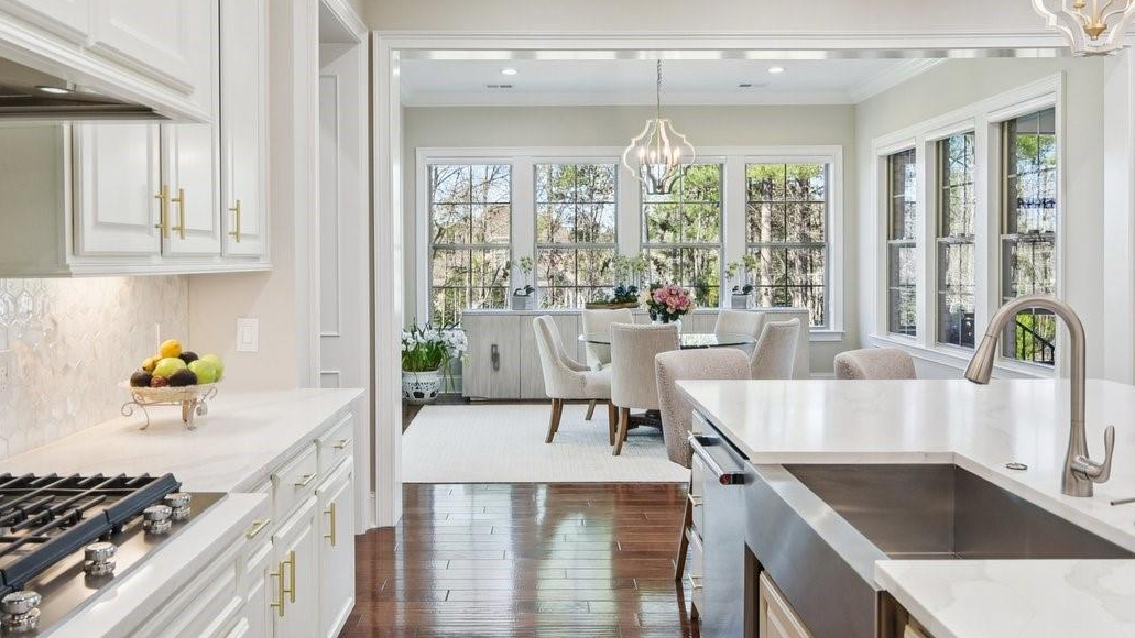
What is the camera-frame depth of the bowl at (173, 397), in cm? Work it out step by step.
Edge pixels: (122, 407), (208, 406)
Real span across the line of sight ≈ 24.2 cm
Apparent span = √((208 − 122)² + (407 − 406)²) = 86 px
Focal length ≈ 940 px
Depth = focal length × real span ÷ apparent span = 940 × 24.2 ÷ 86 = 264.5 cm
